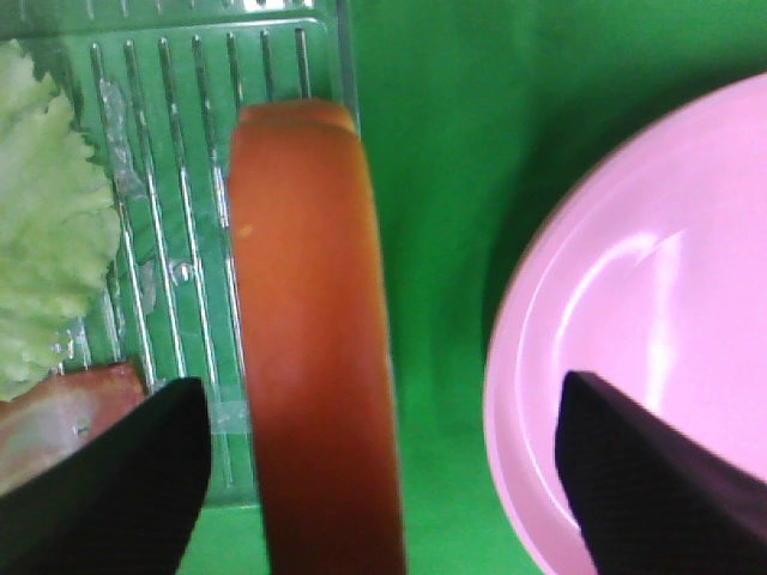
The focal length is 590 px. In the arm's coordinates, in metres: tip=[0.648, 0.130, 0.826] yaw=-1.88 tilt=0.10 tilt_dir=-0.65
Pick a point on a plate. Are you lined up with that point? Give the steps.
Plate: pixel (638, 288)
Going straight down, the gripper lands at: (380, 416)
Gap right in the image ~ 0.094 m
Gap up in the image ~ 0.001 m
Image right, in the arm's axes = (cos(yaw), sin(yaw)) = (cos(-1.88), sin(-1.88)) = (-0.304, -0.953)
Image up, in the arm's axes = (-sin(yaw), cos(yaw)) = (0.953, -0.304)
Move = gap right * image right + gap up * image up = 0.094 * (-0.304, -0.953) + 0.001 * (0.953, -0.304) = (-0.028, -0.090) m
Target = tip + move = (0.648, 0.130) + (-0.028, -0.090) = (0.620, 0.040) m
Distance to move = sqrt((-0.028)**2 + (-0.090)**2) = 0.094 m
Lined up (within 0.02 m)? 0.094 >= 0.02, so no
